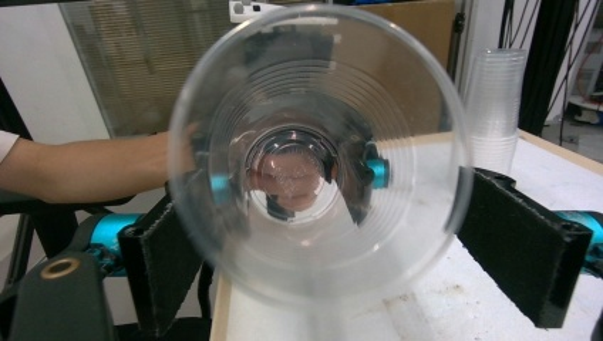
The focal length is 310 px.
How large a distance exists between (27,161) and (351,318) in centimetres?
43.2

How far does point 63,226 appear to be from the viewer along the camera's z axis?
1.502ft

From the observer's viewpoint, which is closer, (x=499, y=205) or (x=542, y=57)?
(x=499, y=205)

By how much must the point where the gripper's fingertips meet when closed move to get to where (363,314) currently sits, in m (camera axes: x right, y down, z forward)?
(0.045, 0.119, 0.154)

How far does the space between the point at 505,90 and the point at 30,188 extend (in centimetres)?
59.5

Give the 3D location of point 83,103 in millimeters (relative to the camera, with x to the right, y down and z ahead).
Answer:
(-1532, -473, 2158)

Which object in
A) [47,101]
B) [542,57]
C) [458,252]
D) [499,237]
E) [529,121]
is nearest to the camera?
[499,237]

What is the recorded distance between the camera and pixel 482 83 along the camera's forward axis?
35.4 centimetres

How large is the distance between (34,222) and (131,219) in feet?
1.65

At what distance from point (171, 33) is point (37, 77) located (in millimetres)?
904

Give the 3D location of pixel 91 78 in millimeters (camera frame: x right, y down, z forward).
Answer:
(-1436, -628, 2106)

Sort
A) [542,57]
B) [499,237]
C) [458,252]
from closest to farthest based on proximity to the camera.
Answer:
1. [499,237]
2. [458,252]
3. [542,57]

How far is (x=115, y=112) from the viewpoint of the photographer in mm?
2243

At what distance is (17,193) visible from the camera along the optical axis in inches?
16.35

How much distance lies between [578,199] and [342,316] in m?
0.34

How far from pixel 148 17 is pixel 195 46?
334mm

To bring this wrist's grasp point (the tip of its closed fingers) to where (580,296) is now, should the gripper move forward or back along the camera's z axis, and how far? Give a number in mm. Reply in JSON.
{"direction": "forward", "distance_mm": 150}

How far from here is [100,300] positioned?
5.0cm

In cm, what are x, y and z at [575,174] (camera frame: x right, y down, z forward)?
(38.8, 0.6, 43.4)

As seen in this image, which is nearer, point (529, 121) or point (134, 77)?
point (529, 121)

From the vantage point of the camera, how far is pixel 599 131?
2168 mm

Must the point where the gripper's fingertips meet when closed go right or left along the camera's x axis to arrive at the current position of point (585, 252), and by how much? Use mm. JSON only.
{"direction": "right", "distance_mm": 48}

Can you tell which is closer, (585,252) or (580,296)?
(585,252)

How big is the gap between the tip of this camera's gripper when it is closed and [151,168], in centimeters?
34.1

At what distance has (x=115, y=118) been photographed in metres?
2.26

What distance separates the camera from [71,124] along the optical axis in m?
2.19

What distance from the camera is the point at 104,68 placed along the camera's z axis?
2107mm
